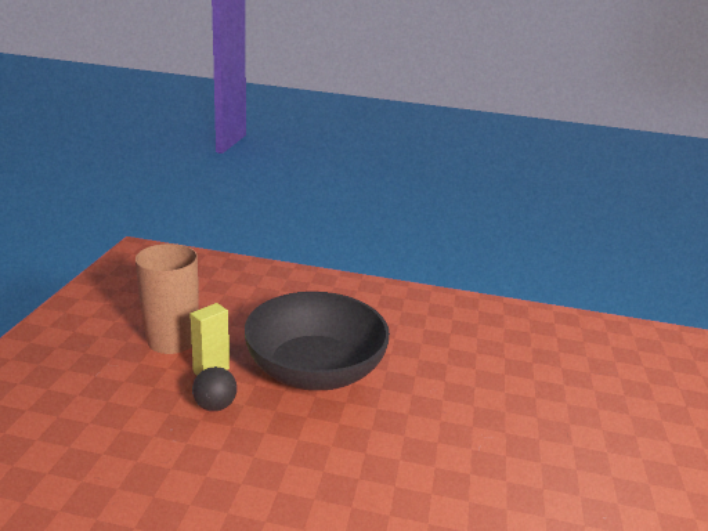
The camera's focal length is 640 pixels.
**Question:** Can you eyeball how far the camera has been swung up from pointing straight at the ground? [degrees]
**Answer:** Approx. 62 degrees

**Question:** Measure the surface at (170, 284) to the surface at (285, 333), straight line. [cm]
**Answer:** Approx. 14.5 cm

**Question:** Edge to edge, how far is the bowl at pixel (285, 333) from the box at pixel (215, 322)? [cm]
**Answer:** Approx. 1.6 cm

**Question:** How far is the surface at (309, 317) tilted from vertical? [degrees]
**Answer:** Approx. 37 degrees

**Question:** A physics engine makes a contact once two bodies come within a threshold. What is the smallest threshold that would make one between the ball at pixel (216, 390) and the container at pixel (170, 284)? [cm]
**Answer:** Approx. 7.7 cm

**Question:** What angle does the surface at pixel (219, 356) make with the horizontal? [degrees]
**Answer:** Approx. 90 degrees

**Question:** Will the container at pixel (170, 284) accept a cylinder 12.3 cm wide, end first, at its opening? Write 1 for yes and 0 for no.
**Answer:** 0

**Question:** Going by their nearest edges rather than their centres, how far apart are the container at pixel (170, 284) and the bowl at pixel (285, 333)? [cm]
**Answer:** Approx. 5.9 cm

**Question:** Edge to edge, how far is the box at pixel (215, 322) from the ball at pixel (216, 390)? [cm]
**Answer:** Approx. 2.0 cm

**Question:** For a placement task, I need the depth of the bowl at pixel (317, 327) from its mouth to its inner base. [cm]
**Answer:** Approx. 4.3 cm

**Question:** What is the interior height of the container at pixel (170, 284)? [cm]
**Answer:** Approx. 10.2 cm

